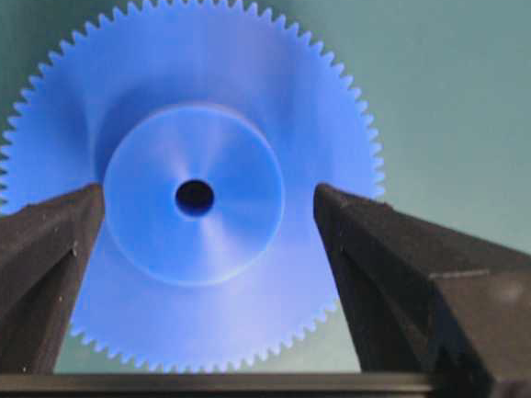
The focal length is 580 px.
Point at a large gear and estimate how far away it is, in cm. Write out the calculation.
Location: (191, 187)
Endpoints: (99, 17), (292, 338)
Span in pixels = sqrt((292 - 99)**2 + (338 - 17)**2) = 375 px
Real span ~ 12.7 cm
Distance = focal length * real span / span in pixels = 580 * 12.7 / 375 = 19.6 cm
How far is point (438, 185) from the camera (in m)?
0.206
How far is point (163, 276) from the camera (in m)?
0.189
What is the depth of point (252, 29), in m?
0.184
